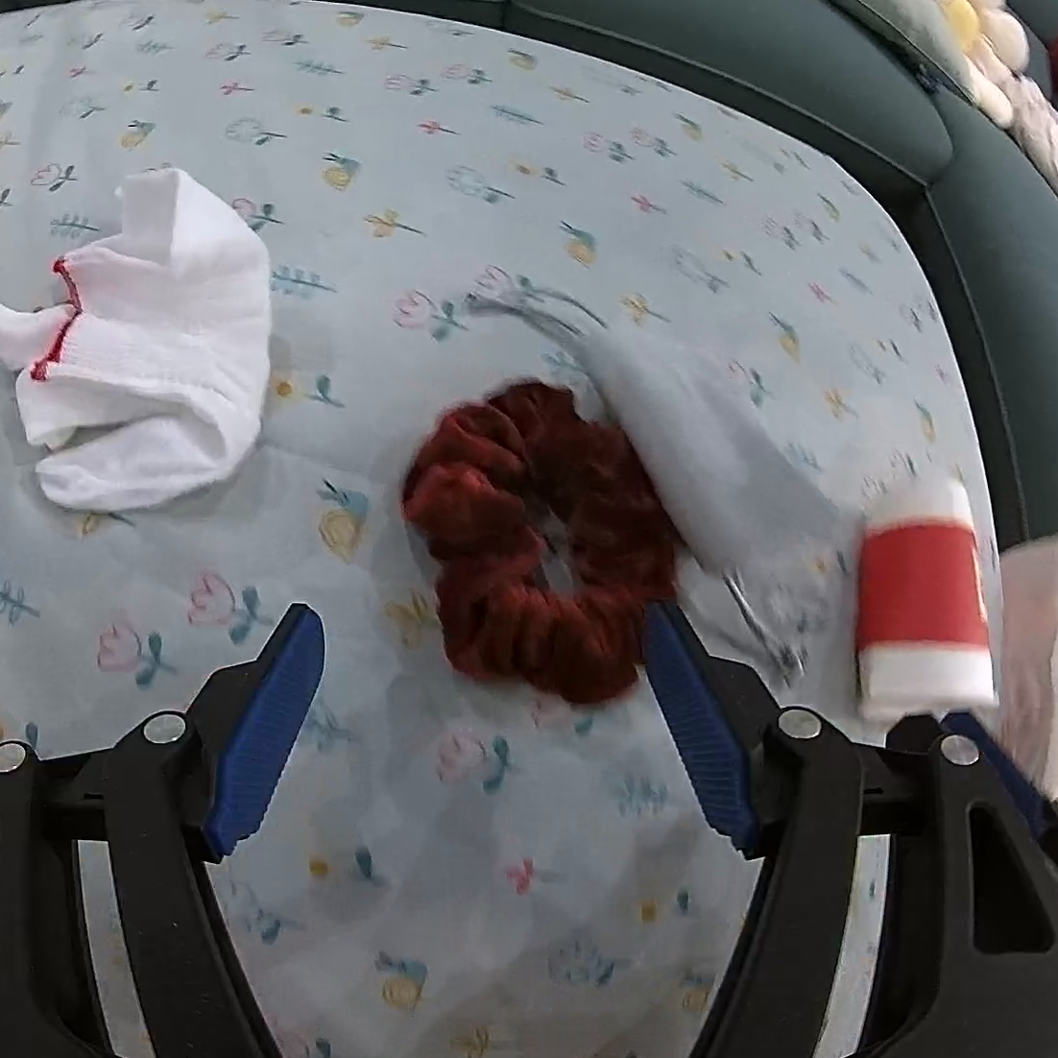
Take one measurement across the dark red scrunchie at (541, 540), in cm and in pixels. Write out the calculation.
True span: about 8.8 cm
Edges: (499, 391), (596, 704)
Span in the image = sqrt((596 - 499)^2 + (704 - 391)^2) = 328 px
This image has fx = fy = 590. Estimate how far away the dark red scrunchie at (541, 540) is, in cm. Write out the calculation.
Depth = focal length * true span / span in the image = 590 * 8.8 / 328 = 15.8 cm
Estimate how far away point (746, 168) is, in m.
0.269
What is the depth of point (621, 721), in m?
0.153
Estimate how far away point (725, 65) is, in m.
0.565
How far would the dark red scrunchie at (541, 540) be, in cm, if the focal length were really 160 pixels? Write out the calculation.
Depth = focal length * true span / span in the image = 160 * 8.8 / 328 = 4.3 cm
